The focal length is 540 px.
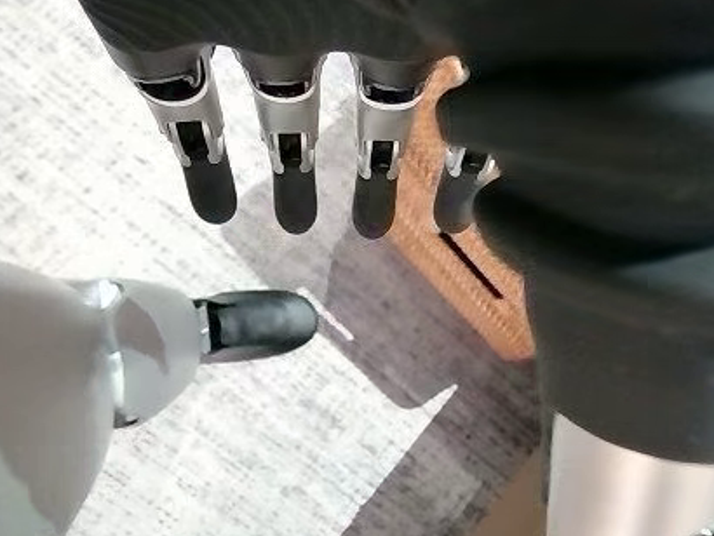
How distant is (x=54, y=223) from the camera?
509mm

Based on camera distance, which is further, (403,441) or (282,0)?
(403,441)

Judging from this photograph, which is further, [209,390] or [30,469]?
[209,390]

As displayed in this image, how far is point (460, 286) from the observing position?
1.829 feet

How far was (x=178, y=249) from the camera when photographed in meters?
0.539

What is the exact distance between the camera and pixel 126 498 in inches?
18.50

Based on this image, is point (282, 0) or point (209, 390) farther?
point (209, 390)

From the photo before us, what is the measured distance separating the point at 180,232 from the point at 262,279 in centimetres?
9.4

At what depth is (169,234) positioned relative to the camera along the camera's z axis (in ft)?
1.770

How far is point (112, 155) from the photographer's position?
1.771 feet

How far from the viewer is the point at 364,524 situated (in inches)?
20.62

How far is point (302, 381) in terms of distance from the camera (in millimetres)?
541

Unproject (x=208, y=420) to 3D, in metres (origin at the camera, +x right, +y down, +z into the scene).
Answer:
(-0.146, 0.149, 0.507)

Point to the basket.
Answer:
[471,263]

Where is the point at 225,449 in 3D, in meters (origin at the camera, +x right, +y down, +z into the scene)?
(-0.129, 0.178, 0.504)

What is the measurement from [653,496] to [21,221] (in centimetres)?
56.5

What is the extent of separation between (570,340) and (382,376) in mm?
515

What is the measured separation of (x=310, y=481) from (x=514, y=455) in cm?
23.2
